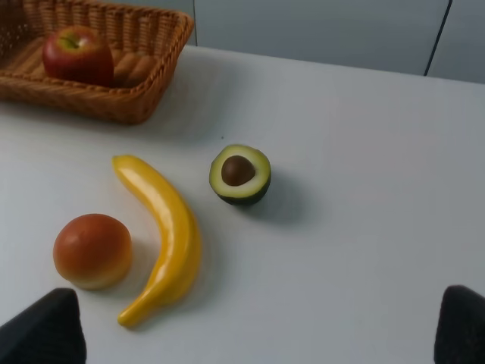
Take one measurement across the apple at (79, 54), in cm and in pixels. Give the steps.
Real span: about 6.7 cm
Opposite edges: (75, 81), (84, 26)
Apparent span = sqrt((84 - 75)^2 + (81 - 26)^2) = 56 px
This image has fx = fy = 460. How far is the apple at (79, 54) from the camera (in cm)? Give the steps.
Depth = focal length * real span / apparent span = 460 * 6.7 / 56 = 55.0 cm
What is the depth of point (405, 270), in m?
0.432
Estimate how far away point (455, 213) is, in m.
0.478
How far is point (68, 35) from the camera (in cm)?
52.1
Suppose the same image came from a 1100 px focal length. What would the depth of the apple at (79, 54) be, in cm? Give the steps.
Depth = focal length * real span / apparent span = 1100 * 6.7 / 56 = 131.6 cm
